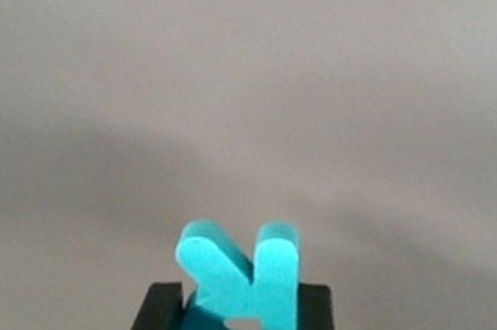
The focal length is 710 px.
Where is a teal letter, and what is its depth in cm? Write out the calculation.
Pixel: (239, 303)
Edges: (189, 300), (298, 300)
Span in pixels = 298 - 189 = 109 px
True span ~ 2.2 cm
Distance from the camera = focal length * true span / span in pixels = 710 * 2.2 / 109 = 14.3 cm
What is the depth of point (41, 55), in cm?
22.1
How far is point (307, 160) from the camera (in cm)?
22.5
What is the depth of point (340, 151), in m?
0.224
